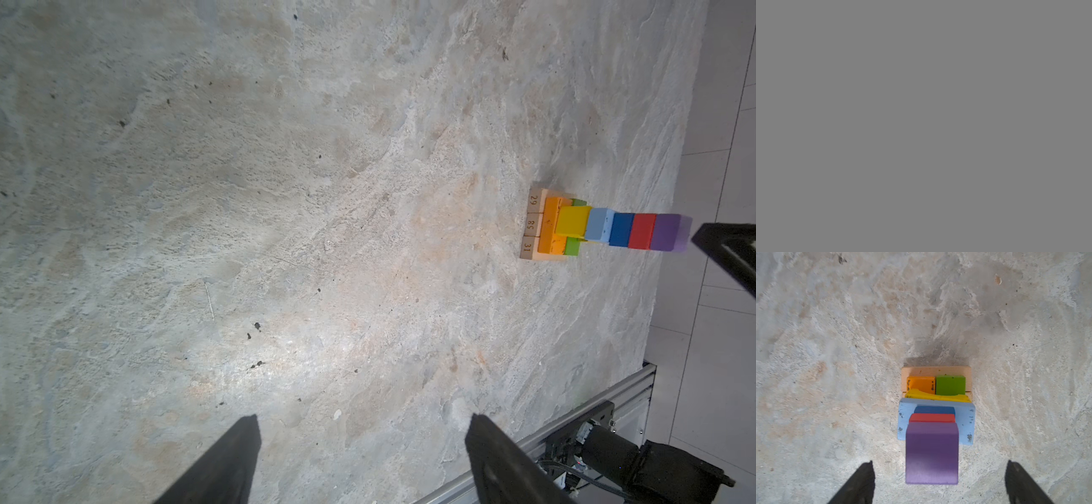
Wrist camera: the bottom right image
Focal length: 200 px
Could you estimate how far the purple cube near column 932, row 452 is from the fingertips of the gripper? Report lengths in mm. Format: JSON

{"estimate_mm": 18}

